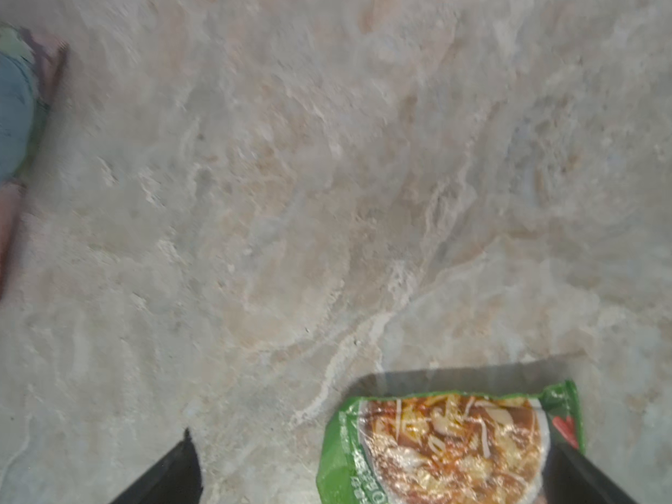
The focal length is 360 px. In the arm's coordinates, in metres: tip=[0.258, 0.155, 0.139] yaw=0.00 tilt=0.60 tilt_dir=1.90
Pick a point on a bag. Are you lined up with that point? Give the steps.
Bag: pixel (432, 495)
Spot straight below the gripper: (416, 367)
Gap right in the picture ≈ 0.009 m
Gap up in the picture ≈ -0.062 m
Picture right, in the arm's axes = (cos(yaw), sin(yaw)) = (cos(0.00), sin(0.00)) = (1.000, 0.000)
Picture up, in the arm's axes = (-sin(yaw), cos(yaw)) = (0.000, 1.000)
Move = gap right · picture right + gap up · picture up = 0.009 · (1.000, 0.000) + (-0.062) · (0.000, 1.000) = (0.009, -0.062) m
Goal = tip + move = (0.258, 0.155) + (0.009, -0.062) = (0.267, 0.093) m
Length of the move = √(0.009² + (-0.062)²) = 0.063 m
Lined up (within 0.02 m)? 0.063 ≥ 0.02, so no
